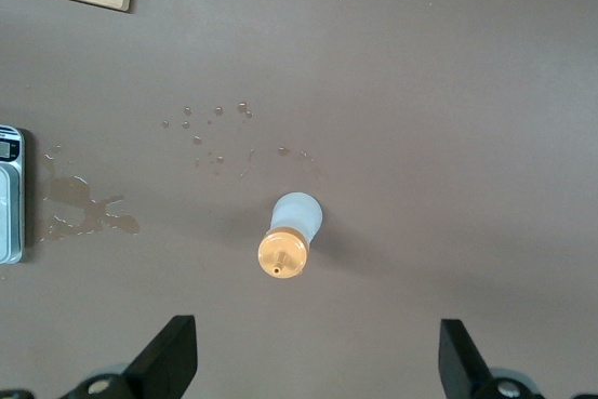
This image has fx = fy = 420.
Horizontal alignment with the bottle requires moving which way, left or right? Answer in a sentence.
That's left.

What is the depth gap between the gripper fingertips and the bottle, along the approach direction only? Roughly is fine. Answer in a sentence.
That'd be 35 cm.

